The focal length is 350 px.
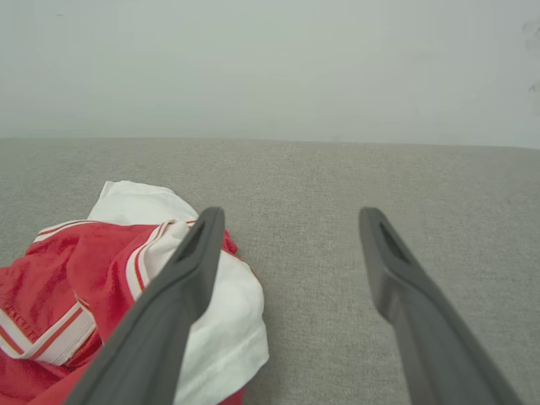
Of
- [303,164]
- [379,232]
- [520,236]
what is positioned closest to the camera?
[379,232]

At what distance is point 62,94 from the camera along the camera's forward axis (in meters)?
0.724

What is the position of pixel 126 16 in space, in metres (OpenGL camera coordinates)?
(-0.253, 0.330, -0.603)

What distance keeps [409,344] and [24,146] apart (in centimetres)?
65.4

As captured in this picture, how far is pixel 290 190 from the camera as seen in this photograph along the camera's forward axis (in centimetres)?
37.3

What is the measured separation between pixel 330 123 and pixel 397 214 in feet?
1.197

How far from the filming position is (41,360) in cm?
21.3

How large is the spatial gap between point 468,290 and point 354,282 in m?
0.089

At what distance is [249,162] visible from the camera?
437mm

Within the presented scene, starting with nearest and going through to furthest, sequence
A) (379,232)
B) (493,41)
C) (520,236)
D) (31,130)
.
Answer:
(379,232), (520,236), (493,41), (31,130)

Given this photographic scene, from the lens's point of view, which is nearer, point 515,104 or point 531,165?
point 531,165

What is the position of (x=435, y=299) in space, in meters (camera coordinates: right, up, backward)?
(0.036, -0.021, -0.072)

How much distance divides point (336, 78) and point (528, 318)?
1.582 feet

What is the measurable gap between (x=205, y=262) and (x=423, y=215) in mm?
292

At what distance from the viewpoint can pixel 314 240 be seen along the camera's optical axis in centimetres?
31.0

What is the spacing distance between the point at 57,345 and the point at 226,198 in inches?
7.93

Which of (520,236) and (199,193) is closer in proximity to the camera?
(520,236)

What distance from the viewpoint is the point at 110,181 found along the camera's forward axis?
421 millimetres

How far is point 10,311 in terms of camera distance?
23.5 centimetres

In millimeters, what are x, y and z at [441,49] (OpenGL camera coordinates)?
(282, 253, -541)

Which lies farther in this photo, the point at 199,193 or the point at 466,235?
the point at 199,193

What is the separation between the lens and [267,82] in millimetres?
628

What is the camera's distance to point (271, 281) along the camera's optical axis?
10.96 inches
